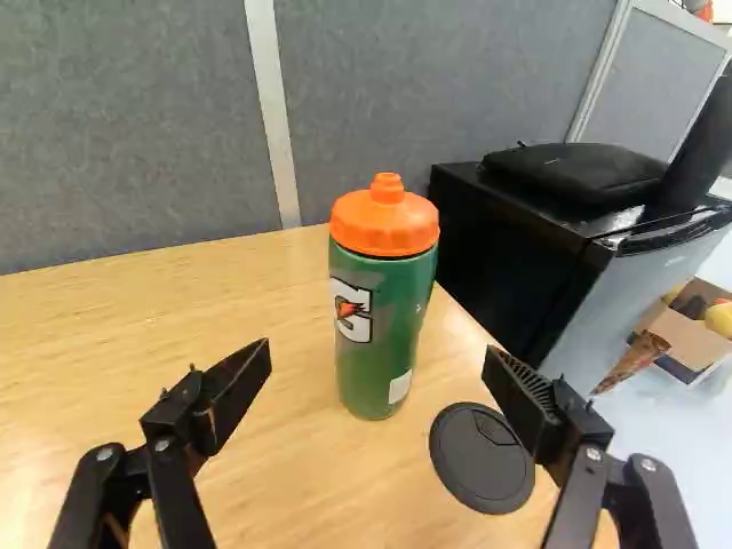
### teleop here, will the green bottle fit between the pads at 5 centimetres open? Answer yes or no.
No.

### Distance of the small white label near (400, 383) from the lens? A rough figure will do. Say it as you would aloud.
Twenty-three centimetres.

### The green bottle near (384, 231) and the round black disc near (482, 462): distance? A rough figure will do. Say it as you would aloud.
Twenty-two centimetres.

